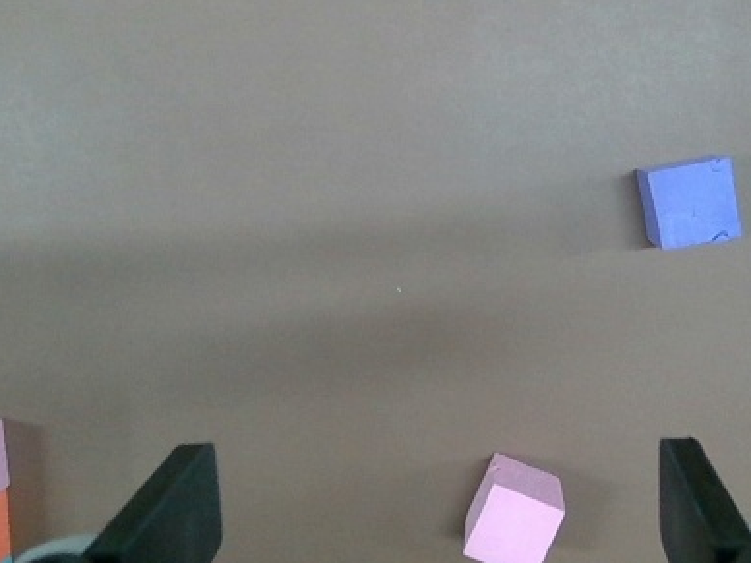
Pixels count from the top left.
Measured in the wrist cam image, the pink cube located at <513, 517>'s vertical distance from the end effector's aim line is 24.2 centimeters down.
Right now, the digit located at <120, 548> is 6.8 centimeters from the gripper tips.
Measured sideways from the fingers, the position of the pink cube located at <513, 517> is 3.2 centimeters right.
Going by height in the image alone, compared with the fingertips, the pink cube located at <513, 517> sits lower.
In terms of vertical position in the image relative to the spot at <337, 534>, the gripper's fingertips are further up.
